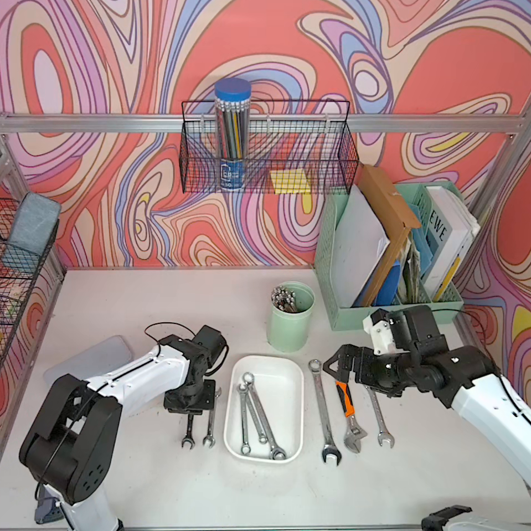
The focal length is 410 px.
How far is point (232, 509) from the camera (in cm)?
80.7
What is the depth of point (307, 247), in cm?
121.4
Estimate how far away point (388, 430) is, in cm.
90.9
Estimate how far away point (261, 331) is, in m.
1.071
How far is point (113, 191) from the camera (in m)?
1.071
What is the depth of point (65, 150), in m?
0.979
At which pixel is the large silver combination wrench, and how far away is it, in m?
(330, 450), 0.875 m
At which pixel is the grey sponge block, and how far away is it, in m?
(36, 220), 0.823 m
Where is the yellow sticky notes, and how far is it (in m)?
(297, 181), 0.931 m
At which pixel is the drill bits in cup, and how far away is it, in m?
(285, 300), 0.921 m
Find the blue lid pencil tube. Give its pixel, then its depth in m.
(232, 146), 0.794 m
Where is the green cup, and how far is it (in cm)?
(288, 330), 98.4 cm
